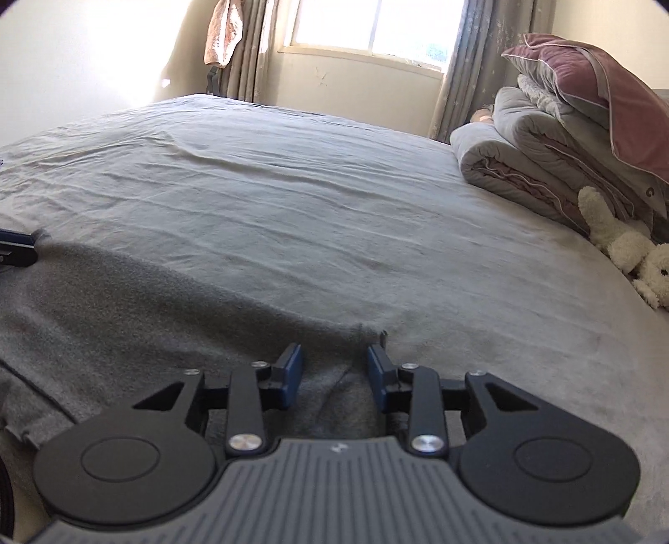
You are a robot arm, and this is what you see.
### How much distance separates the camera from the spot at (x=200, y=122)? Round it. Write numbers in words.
seventy-eight centimetres

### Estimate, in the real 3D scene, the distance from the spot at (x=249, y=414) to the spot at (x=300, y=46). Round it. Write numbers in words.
two hundred seventy-eight centimetres

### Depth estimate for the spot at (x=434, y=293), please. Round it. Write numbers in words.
twenty-five centimetres

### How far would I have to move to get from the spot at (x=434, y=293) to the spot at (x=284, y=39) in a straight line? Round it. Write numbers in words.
two hundred seventy-four centimetres

